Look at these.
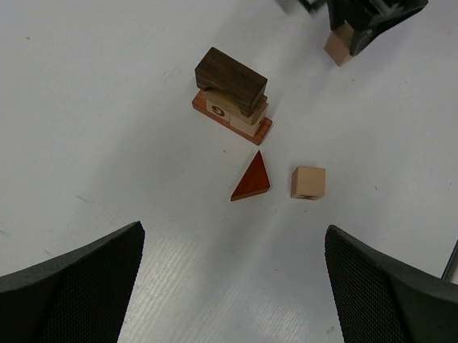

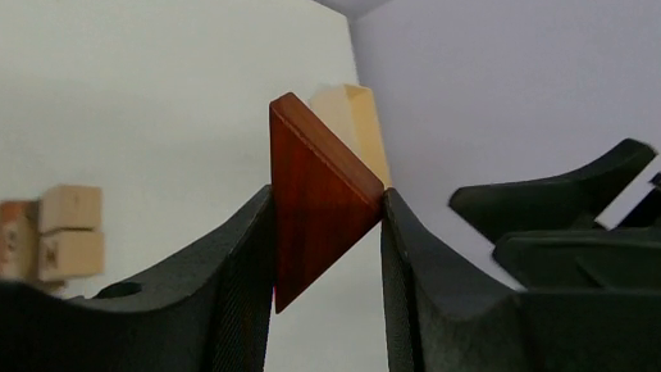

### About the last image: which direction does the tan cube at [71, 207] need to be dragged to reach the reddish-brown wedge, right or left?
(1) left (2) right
2

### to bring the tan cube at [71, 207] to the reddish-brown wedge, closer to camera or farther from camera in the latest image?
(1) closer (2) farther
1

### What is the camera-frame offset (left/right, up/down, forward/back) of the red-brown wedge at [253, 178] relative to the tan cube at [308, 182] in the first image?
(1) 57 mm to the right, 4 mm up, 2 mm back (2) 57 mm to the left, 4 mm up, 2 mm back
2

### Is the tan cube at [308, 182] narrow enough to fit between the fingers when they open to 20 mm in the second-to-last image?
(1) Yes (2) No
2

